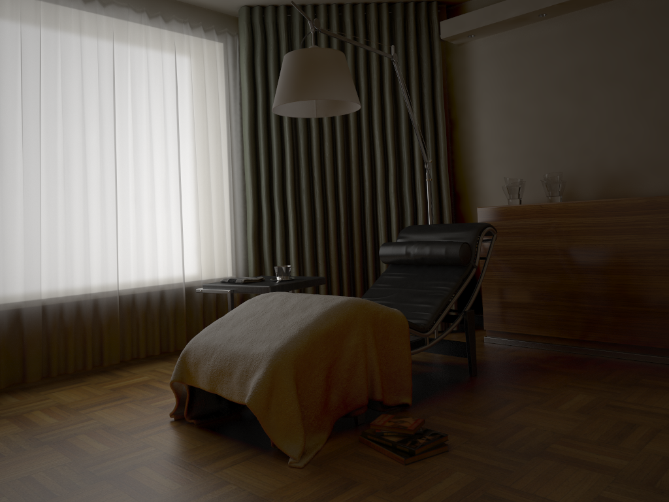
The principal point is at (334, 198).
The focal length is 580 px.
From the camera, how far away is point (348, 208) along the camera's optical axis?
4361 mm

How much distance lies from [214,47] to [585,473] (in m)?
3.52

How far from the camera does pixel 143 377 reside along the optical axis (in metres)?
3.32

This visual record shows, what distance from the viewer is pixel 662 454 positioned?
1949 mm

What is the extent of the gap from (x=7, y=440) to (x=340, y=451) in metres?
1.40

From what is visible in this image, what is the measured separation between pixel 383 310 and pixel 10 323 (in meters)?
2.08

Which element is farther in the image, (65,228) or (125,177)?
(125,177)

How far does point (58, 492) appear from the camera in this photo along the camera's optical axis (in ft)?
6.15

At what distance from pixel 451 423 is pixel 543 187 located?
1845 millimetres

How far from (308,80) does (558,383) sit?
6.24ft

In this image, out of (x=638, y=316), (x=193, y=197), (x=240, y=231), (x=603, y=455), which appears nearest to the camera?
(x=603, y=455)

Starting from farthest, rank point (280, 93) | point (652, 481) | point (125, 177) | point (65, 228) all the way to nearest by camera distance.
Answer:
1. point (125, 177)
2. point (65, 228)
3. point (280, 93)
4. point (652, 481)

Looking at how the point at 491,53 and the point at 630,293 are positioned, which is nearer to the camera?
the point at 630,293

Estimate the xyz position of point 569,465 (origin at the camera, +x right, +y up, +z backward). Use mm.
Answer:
(774, -876, -1901)

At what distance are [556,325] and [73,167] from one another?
10.0ft

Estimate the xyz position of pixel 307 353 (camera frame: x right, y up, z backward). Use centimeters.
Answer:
(-10, -59, -219)

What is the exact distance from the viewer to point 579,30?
382 cm

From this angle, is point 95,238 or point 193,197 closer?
point 95,238

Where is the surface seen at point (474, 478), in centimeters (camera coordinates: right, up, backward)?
(45, -89, -184)

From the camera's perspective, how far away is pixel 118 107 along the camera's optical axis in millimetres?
3668

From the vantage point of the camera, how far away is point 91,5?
359cm

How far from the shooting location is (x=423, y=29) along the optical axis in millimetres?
4346

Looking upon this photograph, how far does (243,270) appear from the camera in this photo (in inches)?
169
